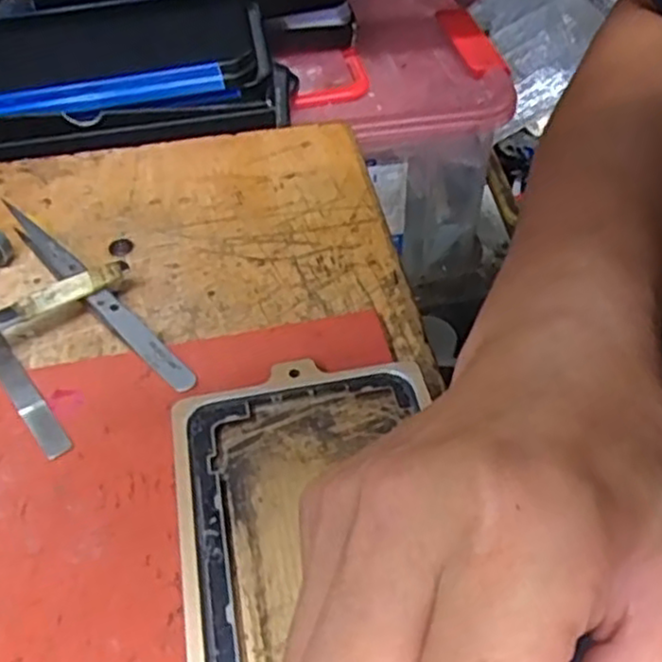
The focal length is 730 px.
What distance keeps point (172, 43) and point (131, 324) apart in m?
0.25

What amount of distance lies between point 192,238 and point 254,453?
0.12 metres

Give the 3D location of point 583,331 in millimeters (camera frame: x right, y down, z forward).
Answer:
(67, 0, 193)

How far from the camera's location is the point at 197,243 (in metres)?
0.32

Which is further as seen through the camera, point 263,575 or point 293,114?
point 293,114

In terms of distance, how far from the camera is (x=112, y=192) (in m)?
0.35

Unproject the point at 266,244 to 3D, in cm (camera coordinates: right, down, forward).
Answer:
(-2.8, -3.8, 32.1)

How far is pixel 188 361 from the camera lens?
26.8cm

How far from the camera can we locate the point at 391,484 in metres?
0.15

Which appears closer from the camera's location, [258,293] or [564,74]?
[258,293]

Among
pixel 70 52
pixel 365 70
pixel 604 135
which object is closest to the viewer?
pixel 604 135

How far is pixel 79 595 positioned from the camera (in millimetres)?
208

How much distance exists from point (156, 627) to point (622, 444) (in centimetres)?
13.2

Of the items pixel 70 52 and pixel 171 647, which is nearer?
pixel 171 647

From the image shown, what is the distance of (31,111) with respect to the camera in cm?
37.3

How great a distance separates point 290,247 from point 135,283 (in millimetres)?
67

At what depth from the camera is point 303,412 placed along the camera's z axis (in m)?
0.25

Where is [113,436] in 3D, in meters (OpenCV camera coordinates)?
(-0.073, 0.035, 0.246)

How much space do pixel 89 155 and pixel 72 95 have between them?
1.26 inches

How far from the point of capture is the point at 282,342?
27.2 cm

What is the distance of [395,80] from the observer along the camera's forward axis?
1.604ft

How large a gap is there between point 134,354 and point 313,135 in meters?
0.17

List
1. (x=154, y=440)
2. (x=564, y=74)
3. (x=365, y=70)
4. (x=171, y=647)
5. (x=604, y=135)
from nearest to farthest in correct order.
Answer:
(x=171, y=647) < (x=154, y=440) < (x=604, y=135) < (x=365, y=70) < (x=564, y=74)
